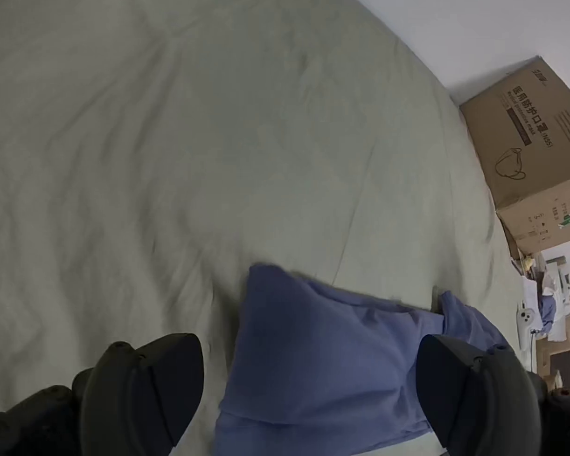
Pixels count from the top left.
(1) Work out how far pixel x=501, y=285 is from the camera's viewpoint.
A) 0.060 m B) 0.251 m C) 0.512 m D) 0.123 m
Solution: C
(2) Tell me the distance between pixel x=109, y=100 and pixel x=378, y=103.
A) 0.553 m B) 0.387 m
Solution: B
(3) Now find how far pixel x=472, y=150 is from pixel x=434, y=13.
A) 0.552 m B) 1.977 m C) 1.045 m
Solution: A
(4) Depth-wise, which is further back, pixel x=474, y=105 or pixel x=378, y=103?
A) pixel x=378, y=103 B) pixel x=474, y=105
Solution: B
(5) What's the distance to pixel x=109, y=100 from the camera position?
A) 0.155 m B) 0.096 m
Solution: A
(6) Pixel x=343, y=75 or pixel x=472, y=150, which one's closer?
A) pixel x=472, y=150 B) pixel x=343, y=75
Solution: B
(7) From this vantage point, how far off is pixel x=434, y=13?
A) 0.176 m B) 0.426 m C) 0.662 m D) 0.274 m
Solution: C
